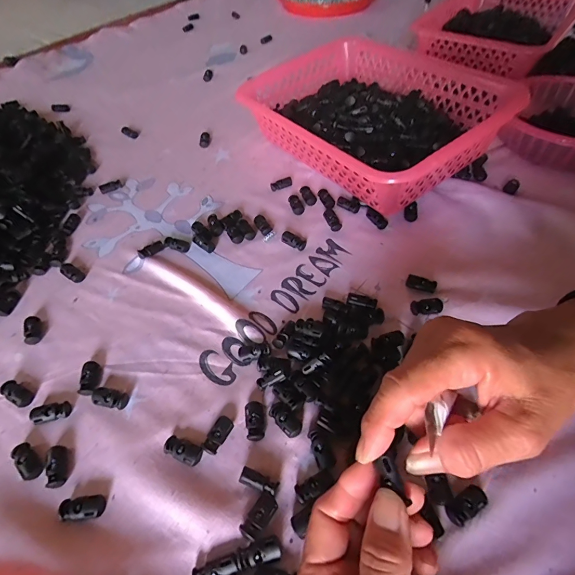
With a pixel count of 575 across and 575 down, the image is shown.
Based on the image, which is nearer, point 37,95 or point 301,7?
point 37,95

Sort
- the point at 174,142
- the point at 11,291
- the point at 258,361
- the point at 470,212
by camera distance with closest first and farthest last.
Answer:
the point at 258,361
the point at 11,291
the point at 470,212
the point at 174,142

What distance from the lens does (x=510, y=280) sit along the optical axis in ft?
1.19

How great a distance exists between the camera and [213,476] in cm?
27.0

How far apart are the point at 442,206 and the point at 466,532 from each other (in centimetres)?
32.0

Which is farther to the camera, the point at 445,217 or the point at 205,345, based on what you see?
the point at 445,217

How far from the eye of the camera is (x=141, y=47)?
777 mm

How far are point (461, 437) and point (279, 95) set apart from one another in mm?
498

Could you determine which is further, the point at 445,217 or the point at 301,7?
the point at 301,7

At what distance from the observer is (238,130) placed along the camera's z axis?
0.54 metres

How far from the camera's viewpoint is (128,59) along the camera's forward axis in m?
0.75

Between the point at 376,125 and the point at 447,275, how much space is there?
0.648ft

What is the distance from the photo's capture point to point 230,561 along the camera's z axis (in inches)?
9.09

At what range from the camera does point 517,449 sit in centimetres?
18.6

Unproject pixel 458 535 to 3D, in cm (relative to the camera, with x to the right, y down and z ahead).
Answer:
(10.9, 15.8, 24.0)

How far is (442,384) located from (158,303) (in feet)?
0.90

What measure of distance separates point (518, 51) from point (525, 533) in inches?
22.83

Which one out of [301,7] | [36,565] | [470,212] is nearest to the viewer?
[36,565]

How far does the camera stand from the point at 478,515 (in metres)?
0.25

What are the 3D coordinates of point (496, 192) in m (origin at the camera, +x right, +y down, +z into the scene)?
(0.236, -0.107, 0.424)

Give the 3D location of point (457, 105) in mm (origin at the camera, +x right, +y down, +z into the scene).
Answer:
(205, -219, 451)

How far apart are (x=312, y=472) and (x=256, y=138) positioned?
430mm

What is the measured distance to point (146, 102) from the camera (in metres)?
0.64
